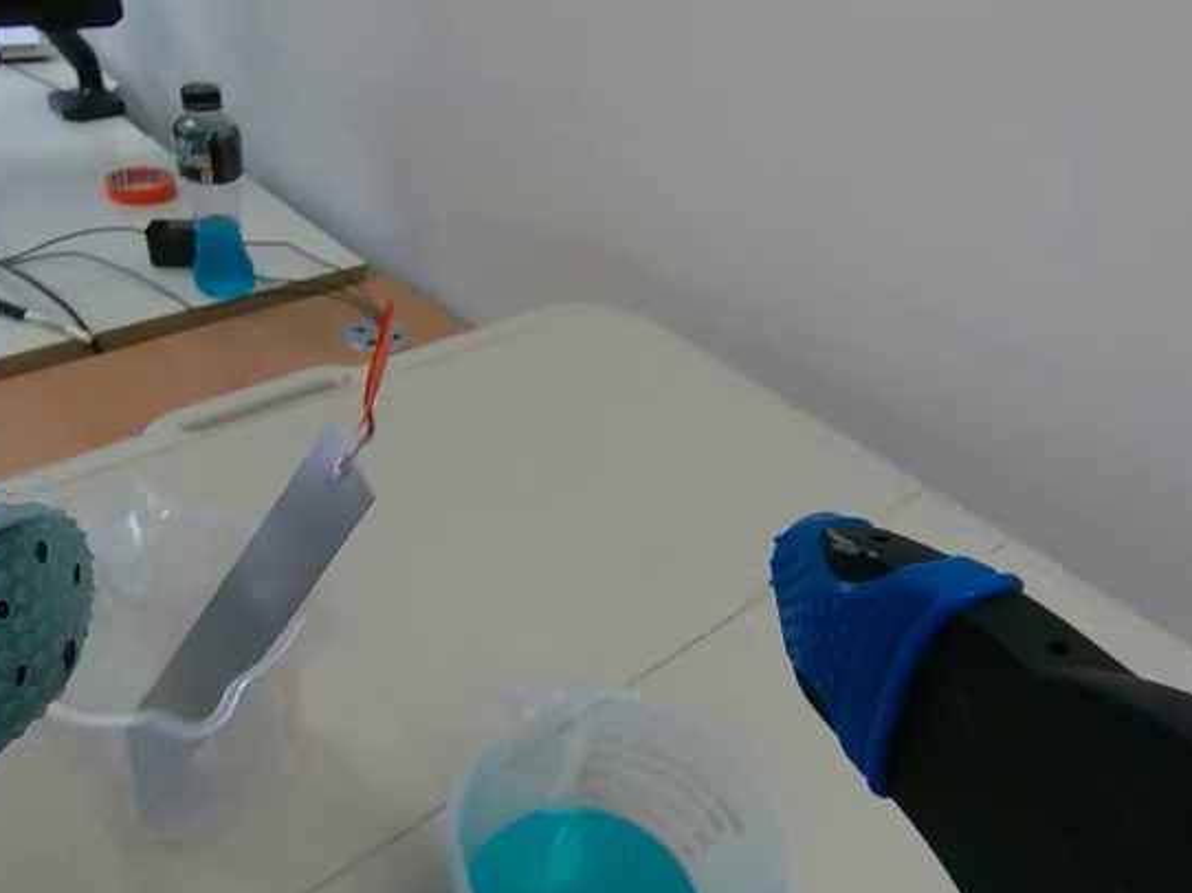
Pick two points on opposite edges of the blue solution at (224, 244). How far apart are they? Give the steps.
True span ≈ 8.9 cm
Edge pixels: (224, 216), (224, 298)
Span in pixels = 298 − 216 = 82 px
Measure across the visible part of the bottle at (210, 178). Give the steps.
True span ≈ 22.6 cm
Edge pixels: (201, 81), (223, 298)
Span in pixels = √((223 − 201)² + (298 − 81)²) = 218 px
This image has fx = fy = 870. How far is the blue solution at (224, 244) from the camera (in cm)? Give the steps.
Distance from the camera = focal length × true span ÷ span in pixels = 870 × 8.9 ÷ 82 = 94.4 cm
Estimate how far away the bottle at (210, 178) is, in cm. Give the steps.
Distance from the camera = focal length × true span ÷ span in pixels = 870 × 22.6 ÷ 218 = 90.2 cm
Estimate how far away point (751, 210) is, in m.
0.657
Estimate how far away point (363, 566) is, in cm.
41.0
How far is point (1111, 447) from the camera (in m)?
0.527
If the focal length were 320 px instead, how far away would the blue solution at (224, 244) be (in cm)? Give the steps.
Distance from the camera = focal length × true span ÷ span in pixels = 320 × 8.9 ÷ 82 = 34.7 cm
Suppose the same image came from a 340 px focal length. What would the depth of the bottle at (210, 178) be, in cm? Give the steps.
Distance from the camera = focal length × true span ÷ span in pixels = 340 × 22.6 ÷ 218 = 35.2 cm
